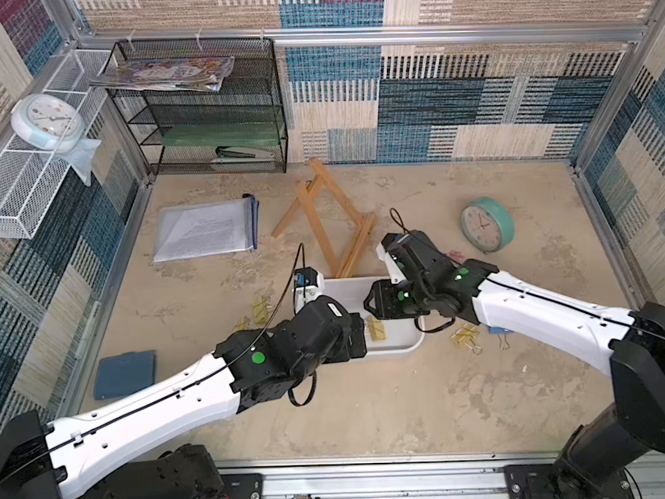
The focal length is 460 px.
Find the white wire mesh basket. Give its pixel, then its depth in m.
(53, 122), 0.768 m
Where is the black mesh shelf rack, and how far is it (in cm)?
(178, 130), 111.6 cm
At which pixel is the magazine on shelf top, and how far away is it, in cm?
(199, 73), 88.5 cm
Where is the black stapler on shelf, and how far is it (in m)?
(224, 154), 1.131 m
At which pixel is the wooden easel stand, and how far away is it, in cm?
(306, 190), 87.4 cm
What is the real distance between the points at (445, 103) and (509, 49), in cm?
18.6
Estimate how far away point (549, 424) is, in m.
0.82
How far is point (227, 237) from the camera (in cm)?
107.7
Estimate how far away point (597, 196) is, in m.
1.20
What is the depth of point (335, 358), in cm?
68.5
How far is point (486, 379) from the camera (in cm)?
87.1
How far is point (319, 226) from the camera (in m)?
0.91
